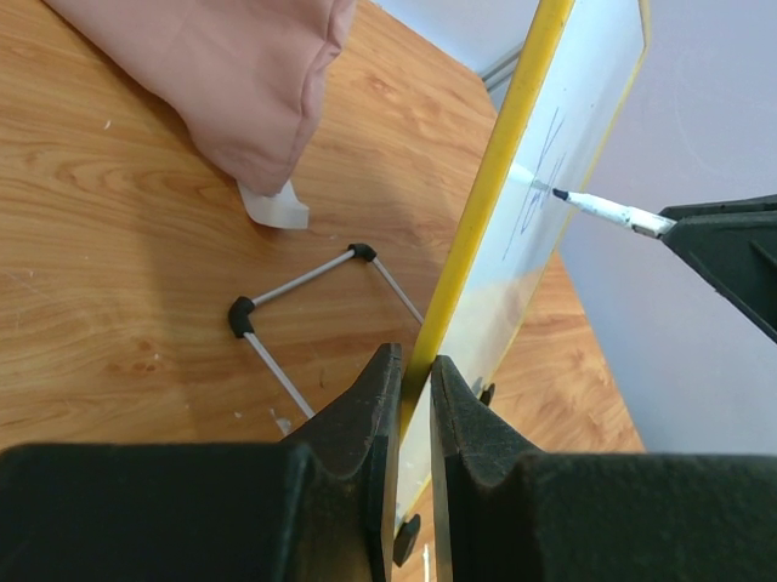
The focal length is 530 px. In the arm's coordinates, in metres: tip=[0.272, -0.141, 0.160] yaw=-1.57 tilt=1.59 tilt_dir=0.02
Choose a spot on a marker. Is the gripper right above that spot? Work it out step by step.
Marker: at (635, 218)
Where the gripper would land: (416, 361)
Error right in the picture ≈ 0.077 m
Error up in the picture ≈ 0.089 m
Picture right, in the arm's axes = (cos(yaw), sin(yaw)) = (cos(-1.57), sin(-1.57)) = (0.001, -1.000)
Picture up, in the arm's axes = (-sin(yaw), cos(yaw)) = (1.000, 0.001)
Move = error right * picture right + error up * picture up = 0.077 * (0.001, -1.000) + 0.089 * (1.000, 0.001) = (0.089, -0.077) m
Goal = tip + move = (0.272, -0.141) + (0.089, -0.077) = (0.361, -0.218) m
Distance to move = sqrt(0.089^2 + (-0.077)^2) = 0.118 m
Lined up (within 0.02 m)? 0.118 >= 0.02, so no
